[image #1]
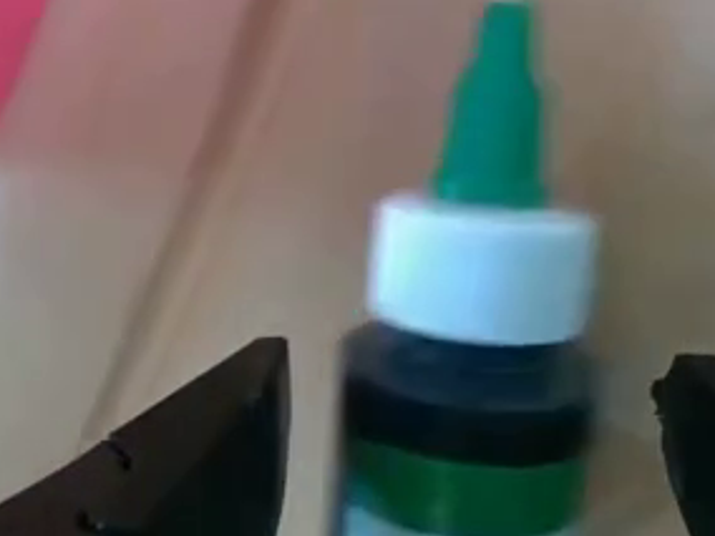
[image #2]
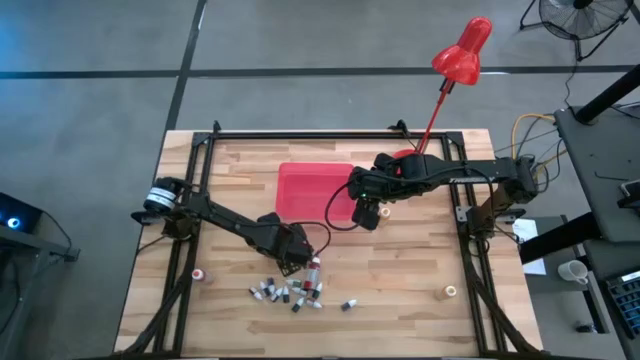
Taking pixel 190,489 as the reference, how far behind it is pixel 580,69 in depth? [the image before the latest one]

1.8 inches.

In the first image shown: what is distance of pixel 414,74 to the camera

4.8 inches.

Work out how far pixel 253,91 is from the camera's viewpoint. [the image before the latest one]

5.1 inches.

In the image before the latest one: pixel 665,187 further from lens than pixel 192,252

No.

